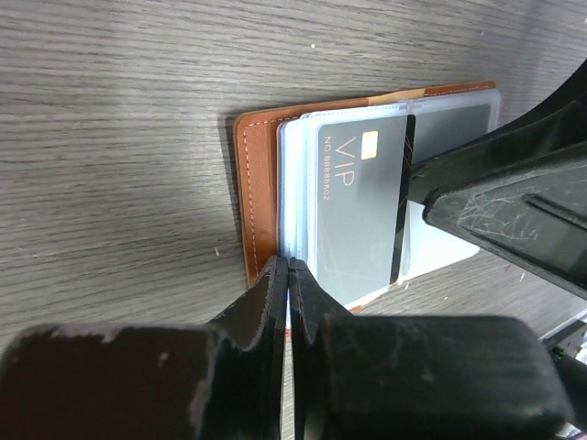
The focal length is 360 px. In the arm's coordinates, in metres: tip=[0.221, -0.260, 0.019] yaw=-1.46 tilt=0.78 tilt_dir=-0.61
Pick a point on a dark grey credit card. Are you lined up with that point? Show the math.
Dark grey credit card: pixel (363, 155)
Spot straight below the gripper: (277, 259)
Gap right in the picture: about 0.031 m
Gap up in the picture: about 0.044 m
Picture right, in the arm's axes = (cos(yaw), sin(yaw)) = (cos(-1.46), sin(-1.46)) = (0.111, -0.994)
Picture up, in the arm's axes = (-sin(yaw), cos(yaw)) = (0.994, 0.111)
Move = gap right * picture right + gap up * picture up = 0.031 * (0.111, -0.994) + 0.044 * (0.994, 0.111) = (0.047, -0.026) m
Goal = tip + move = (0.221, -0.260) + (0.047, -0.026) = (0.268, -0.286) m
Length of the move = sqrt(0.047^2 + (-0.026)^2) = 0.054 m
Lined up (within 0.02 m)? 0.054 >= 0.02, so no
